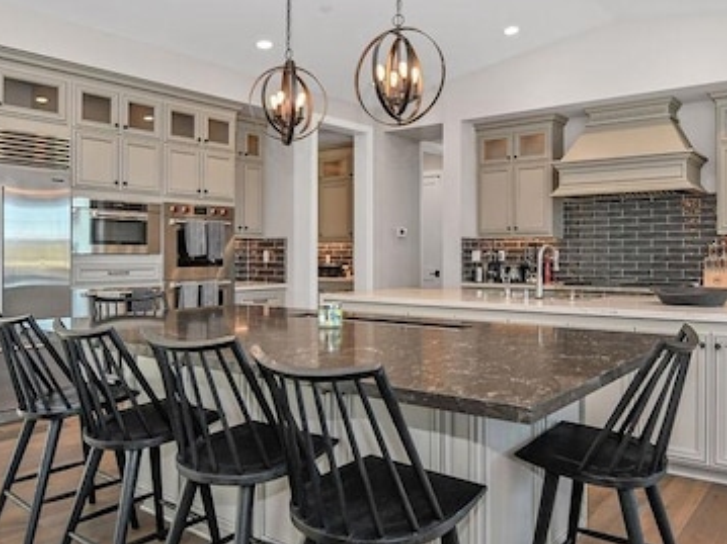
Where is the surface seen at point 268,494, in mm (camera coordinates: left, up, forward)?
(341, -816, 2508)

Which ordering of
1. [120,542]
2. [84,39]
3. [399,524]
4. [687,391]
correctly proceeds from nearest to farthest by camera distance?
[399,524] → [120,542] → [687,391] → [84,39]

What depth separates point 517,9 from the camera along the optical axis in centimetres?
529

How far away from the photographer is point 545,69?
6150mm

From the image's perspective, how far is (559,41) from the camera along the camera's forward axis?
6018mm

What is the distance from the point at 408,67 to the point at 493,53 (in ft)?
12.7

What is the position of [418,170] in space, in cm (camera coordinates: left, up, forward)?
(-68, 124, 797)

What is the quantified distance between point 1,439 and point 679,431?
407 cm

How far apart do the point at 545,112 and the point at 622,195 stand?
1.12 metres

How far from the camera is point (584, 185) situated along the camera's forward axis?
239 inches

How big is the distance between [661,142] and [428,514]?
500 cm

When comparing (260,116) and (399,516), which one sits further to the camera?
(260,116)

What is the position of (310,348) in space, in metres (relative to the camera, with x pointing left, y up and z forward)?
(0.17, -0.26, 2.32)

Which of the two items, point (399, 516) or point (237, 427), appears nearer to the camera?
point (399, 516)

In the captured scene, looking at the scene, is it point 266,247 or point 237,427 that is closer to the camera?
point 237,427

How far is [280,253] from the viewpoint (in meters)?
7.29

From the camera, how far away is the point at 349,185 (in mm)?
7842

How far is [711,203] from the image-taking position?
584 centimetres

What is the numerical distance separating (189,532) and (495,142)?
5.10 meters

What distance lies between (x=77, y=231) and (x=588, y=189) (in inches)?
171

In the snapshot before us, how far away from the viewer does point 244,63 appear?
19.4ft

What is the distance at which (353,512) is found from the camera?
1.63 metres

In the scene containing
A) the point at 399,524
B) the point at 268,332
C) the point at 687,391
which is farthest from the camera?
the point at 687,391
